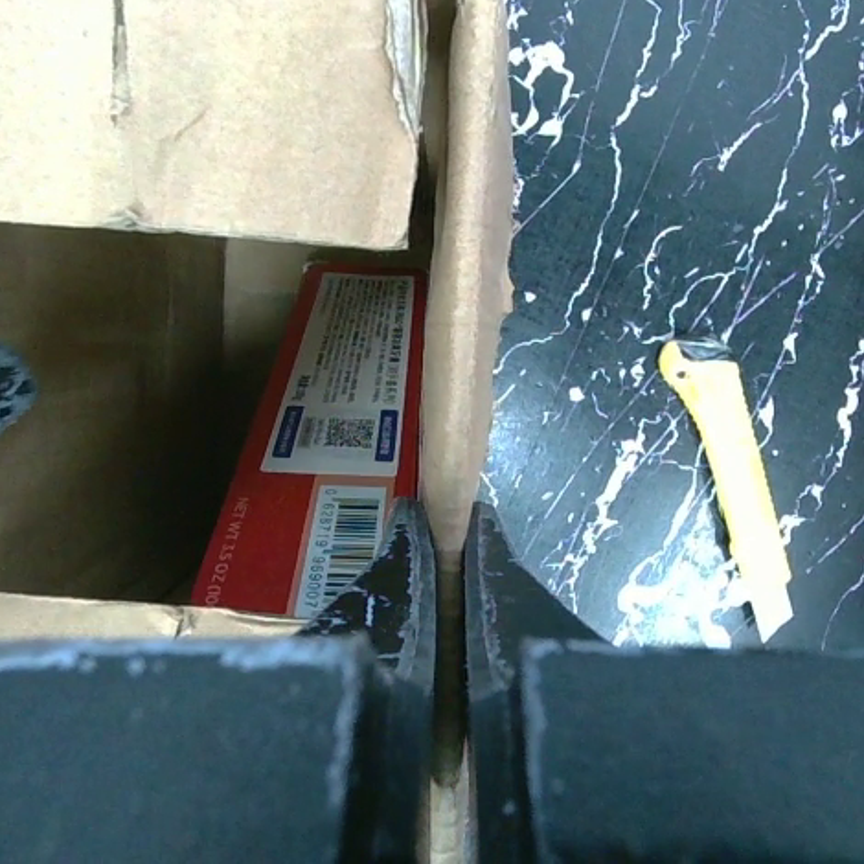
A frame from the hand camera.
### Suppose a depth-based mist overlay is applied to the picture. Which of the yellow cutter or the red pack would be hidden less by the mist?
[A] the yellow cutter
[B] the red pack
B

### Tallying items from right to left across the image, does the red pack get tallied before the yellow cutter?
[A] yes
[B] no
B

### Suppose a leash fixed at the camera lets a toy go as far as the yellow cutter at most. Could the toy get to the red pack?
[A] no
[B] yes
B

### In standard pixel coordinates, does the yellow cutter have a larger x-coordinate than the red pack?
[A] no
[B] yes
B

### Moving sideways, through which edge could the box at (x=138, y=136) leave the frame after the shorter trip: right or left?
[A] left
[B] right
A

